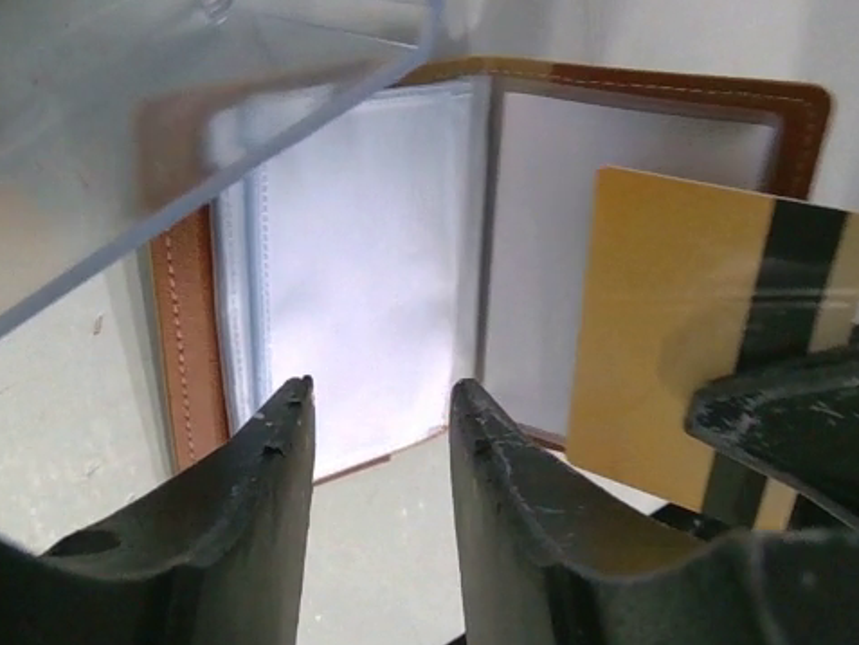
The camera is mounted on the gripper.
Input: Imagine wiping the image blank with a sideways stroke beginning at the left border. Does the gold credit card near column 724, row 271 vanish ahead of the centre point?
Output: No.
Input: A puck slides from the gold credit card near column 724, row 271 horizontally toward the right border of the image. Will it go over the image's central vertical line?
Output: No.
